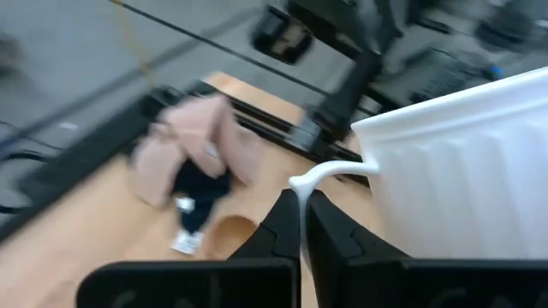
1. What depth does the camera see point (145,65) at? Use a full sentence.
Point (145,65) is at a depth of 215.4 centimetres.
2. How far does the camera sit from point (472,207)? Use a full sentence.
Relative to the camera, point (472,207) sits at a depth of 11.1 centimetres.
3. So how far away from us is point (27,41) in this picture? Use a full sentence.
From the viewpoint of this photo, point (27,41) is 204.5 centimetres away.
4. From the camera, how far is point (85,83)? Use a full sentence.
Relative to the camera, point (85,83) sits at a depth of 188.7 centimetres.
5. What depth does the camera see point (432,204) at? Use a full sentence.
The depth of point (432,204) is 11.9 centimetres.
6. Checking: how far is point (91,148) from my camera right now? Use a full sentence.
Point (91,148) appears at a camera distance of 54.7 centimetres.
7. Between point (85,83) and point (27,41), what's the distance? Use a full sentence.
A string stretched from point (85,83) to point (27,41) would measure 66.1 centimetres.
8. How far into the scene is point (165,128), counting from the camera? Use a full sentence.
The z-distance from the camera to point (165,128) is 54.7 centimetres.
